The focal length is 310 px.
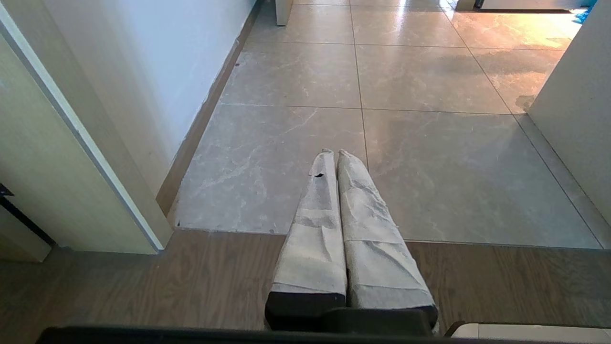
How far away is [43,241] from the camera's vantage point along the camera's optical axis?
80.9cm

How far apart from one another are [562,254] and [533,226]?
0.094 metres

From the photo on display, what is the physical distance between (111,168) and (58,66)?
19.4cm

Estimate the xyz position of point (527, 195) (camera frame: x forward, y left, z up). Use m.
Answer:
(0.954, -0.690, -0.054)

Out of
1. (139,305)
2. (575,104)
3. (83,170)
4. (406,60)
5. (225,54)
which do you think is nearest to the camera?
(83,170)

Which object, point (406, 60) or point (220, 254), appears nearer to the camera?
point (220, 254)

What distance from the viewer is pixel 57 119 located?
1.683 ft

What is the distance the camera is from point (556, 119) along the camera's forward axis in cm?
108.9

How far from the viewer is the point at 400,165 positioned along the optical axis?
3.412 feet

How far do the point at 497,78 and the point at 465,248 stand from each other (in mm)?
1005

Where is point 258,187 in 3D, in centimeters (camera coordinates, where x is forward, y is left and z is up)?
(97.4, 14.5, -3.1)

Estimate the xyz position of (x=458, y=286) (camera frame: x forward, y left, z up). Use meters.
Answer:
(0.759, -0.379, -0.267)

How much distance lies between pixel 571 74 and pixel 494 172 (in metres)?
0.424

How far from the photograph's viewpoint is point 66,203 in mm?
683

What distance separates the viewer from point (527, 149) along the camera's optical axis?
43.13 inches

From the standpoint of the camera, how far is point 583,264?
31.34 inches

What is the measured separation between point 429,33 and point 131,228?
1.818 meters

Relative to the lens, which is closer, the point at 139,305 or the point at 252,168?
the point at 139,305

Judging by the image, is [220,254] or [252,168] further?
[252,168]

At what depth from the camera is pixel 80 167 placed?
59.4cm

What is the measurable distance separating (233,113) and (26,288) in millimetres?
820

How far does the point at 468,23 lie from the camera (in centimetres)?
187.4

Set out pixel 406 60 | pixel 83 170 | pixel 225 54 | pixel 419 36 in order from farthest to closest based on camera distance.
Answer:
pixel 419 36, pixel 406 60, pixel 225 54, pixel 83 170
